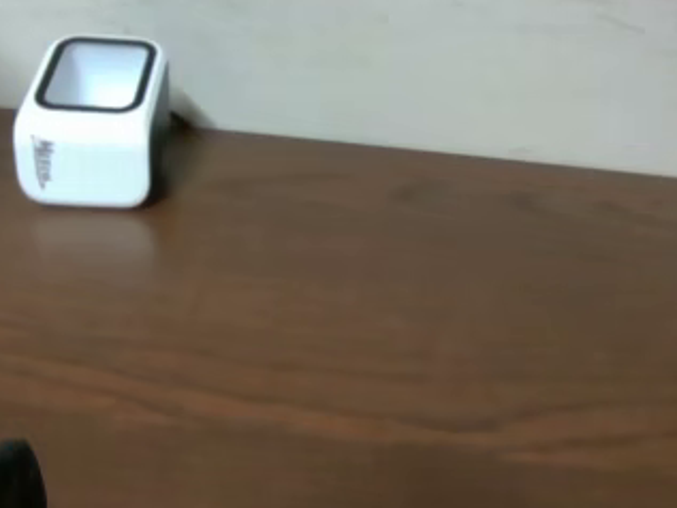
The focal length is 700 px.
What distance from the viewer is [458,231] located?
19.07 inches

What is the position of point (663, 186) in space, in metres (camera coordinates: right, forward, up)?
(0.274, 0.566, 0.057)

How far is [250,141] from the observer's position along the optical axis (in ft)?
1.979

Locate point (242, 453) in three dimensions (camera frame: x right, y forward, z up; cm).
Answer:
(-4.2, 31.1, -8.8)

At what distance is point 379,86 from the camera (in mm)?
577

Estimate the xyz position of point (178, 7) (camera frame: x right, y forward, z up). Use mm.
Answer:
(-127, 563, 198)

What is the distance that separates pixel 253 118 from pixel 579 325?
0.339 m

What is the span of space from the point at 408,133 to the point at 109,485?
0.395m

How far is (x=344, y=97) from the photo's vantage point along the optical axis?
0.586 metres

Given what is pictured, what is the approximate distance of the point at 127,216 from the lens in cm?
48.3

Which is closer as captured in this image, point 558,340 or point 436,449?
point 436,449

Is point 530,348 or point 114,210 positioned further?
point 114,210

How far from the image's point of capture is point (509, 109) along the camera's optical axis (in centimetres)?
57.3

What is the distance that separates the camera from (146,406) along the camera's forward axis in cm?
33.3

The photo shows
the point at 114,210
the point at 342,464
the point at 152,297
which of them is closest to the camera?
the point at 342,464

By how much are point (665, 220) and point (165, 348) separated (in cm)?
37.7

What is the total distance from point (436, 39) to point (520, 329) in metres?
0.269

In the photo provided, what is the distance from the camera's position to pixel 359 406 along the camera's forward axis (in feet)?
1.106

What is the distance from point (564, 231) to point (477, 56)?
0.165 m

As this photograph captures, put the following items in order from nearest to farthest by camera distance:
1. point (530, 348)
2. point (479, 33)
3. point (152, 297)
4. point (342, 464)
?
point (342, 464) < point (530, 348) < point (152, 297) < point (479, 33)

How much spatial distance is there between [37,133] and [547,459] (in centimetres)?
36.6

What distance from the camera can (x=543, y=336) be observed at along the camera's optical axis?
388 millimetres

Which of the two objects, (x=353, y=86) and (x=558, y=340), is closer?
(x=558, y=340)
